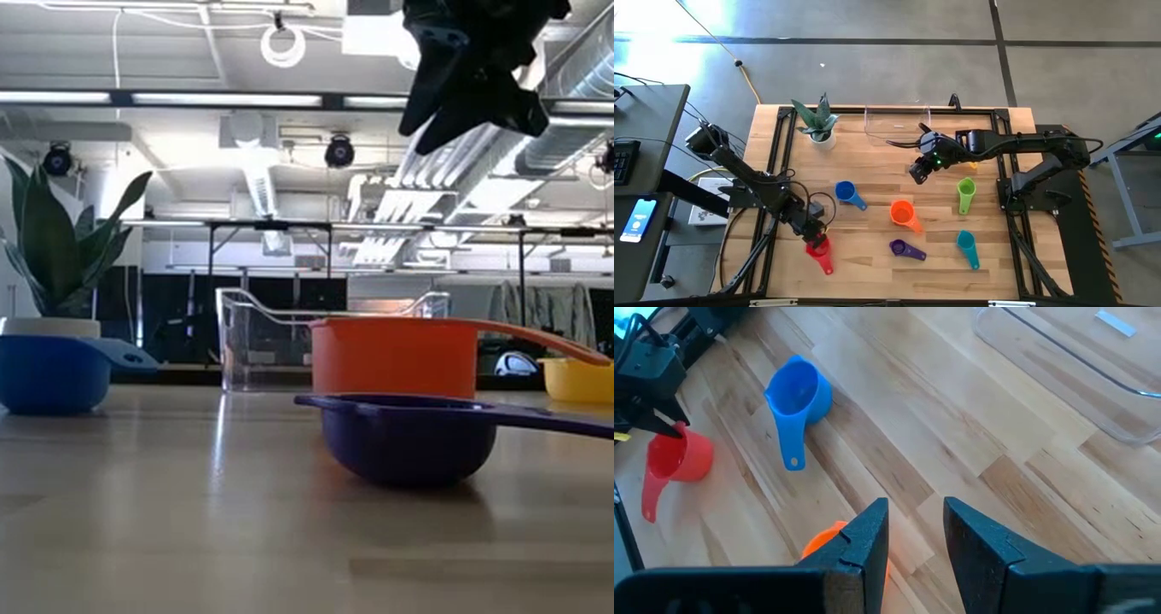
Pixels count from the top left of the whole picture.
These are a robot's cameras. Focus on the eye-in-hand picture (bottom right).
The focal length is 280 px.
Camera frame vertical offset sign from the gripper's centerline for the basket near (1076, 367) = up
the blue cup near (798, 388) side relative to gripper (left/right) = left
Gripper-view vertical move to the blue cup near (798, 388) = up
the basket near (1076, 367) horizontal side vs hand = right
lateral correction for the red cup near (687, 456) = left
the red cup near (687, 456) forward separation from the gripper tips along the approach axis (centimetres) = 25.9
